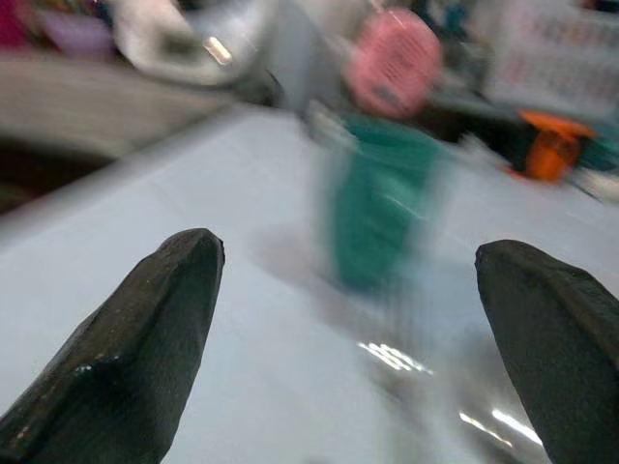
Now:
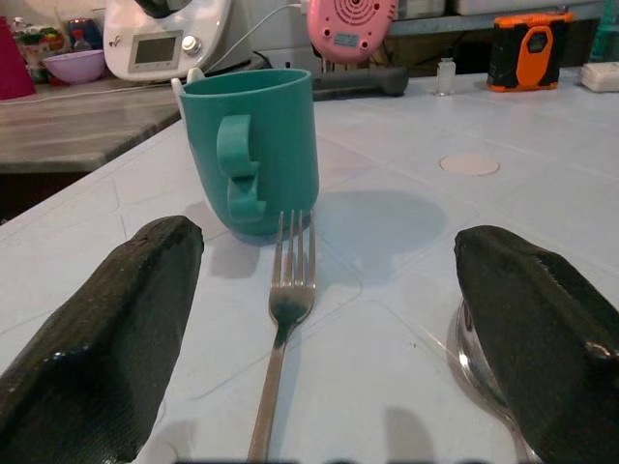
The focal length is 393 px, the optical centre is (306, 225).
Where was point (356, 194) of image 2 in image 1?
[439, 260]
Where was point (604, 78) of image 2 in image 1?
[604, 190]
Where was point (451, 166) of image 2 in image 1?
hidden
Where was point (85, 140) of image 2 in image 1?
[116, 128]
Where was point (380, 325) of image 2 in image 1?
hidden
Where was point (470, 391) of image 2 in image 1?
out of view
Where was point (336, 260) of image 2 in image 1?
[456, 330]
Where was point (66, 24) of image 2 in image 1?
out of view
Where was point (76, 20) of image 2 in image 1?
out of view
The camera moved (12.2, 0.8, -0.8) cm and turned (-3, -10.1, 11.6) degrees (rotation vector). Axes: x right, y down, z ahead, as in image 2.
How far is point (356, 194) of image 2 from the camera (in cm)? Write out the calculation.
Match in image 1: (439, 260)
Lens distortion: small
Without the rotation = (439, 260) rotated by (3, 10.1, -11.6) degrees = (524, 204)
Parallax in x = 524 - 356 = 168 px
Pixels from centre = 524 - 306 = 218 px
Depth = (focal length * move right - pixels from centre * move ahead) / parallax = (393 * 12.2 - 218 * (-0.8)) / 168 = (4794.6 - (-174.4)) / 168 = 4969 / 168 = 29.6 cm
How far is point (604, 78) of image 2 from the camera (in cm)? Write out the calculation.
Match in image 1: (604, 190)
Lens distortion: small
Without the rotation = (604, 190) rotated by (3, 10.1, -11.6) degrees = (716, 83)
Parallax in x = 716 - 604 = 112 px
Pixels from centre = 716 - 306 = 410 px
Depth = (focal length * move right - pixels from centre * move ahead) / parallax = (393 * 12.2 - 410 * (-0.8)) / 112 = (4794.6 - (-328)) / 112 = 5122.6 / 112 = 45.7 cm
